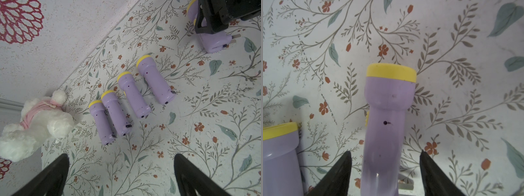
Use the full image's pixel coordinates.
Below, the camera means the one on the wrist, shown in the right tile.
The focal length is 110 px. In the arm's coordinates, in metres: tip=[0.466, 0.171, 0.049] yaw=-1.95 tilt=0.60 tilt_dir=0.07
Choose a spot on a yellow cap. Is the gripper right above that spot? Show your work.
Yellow cap: at (391, 72)
Spot straight below the gripper: (386, 157)
Gap right in the image ≈ 0.008 m
Gap up in the image ≈ 0.067 m
Image right, in the arm's axes = (cos(yaw), sin(yaw)) = (cos(-1.95), sin(-1.95)) = (-0.370, -0.929)
Image up, in the arm's axes = (-sin(yaw), cos(yaw)) = (0.929, -0.370)
Move = gap right · image right + gap up · image up = 0.008 · (-0.370, -0.929) + 0.067 · (0.929, -0.370) = (0.059, -0.032) m
Goal = tip + move = (0.466, 0.171) + (0.059, -0.032) = (0.525, 0.139) m
Distance to move = √(0.059² + (-0.032)²) = 0.067 m
Lined up (within 0.02 m)? 0.067 ≥ 0.02, so no
